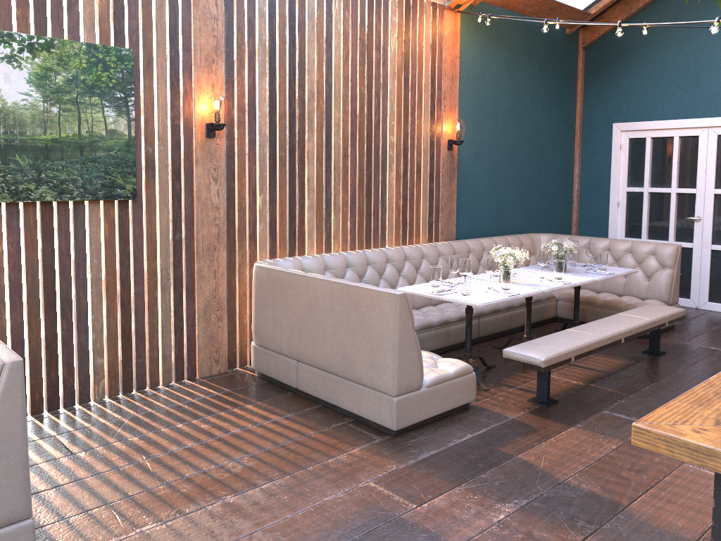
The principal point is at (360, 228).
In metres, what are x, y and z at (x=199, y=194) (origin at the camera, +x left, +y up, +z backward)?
(1.18, 0.25, -4.57)

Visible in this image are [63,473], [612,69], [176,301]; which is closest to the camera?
[63,473]

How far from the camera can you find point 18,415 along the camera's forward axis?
2250mm

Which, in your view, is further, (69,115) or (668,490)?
(69,115)

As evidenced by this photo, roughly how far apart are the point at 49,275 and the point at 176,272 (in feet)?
2.79

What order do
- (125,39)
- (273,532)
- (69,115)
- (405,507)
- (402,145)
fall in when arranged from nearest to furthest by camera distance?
(273,532) < (405,507) < (69,115) < (125,39) < (402,145)

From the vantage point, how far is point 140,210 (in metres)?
4.29

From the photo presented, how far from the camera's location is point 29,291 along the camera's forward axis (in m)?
3.85

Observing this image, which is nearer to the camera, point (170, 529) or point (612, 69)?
point (170, 529)

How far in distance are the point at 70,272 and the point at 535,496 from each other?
120 inches

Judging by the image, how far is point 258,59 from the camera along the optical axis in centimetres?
484

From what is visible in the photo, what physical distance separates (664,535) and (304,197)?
11.5ft

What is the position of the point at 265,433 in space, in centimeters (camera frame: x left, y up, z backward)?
(56, -121, -368)

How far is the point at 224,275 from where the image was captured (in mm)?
4761

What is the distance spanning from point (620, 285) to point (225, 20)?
15.5ft

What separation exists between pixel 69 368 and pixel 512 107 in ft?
17.6

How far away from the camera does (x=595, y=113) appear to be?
8082 millimetres

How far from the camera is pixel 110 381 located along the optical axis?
424 centimetres

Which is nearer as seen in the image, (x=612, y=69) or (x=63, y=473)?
(x=63, y=473)

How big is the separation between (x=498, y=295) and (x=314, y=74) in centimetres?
236

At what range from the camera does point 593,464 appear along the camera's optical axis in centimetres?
332

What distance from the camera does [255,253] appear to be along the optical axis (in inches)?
195

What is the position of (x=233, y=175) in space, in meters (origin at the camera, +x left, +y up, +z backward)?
(0.97, 0.41, -4.76)
